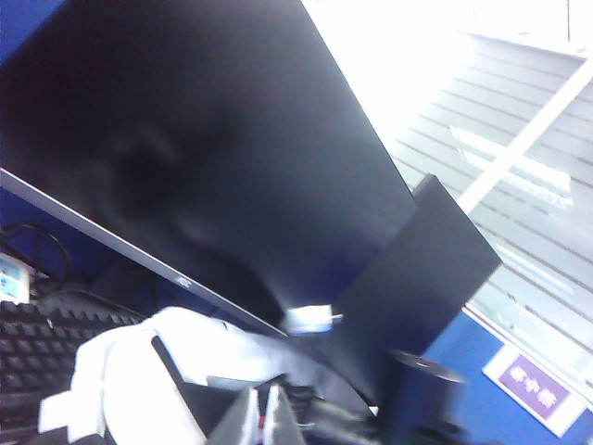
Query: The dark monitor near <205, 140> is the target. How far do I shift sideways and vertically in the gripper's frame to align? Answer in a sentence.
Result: It's 11 centimetres left and 8 centimetres down in the gripper's frame.
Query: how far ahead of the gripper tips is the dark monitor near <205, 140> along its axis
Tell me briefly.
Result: Roughly 43 centimetres.
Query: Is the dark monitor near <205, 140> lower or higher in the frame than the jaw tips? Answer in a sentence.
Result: The dark monitor near <205, 140> is higher in the frame.
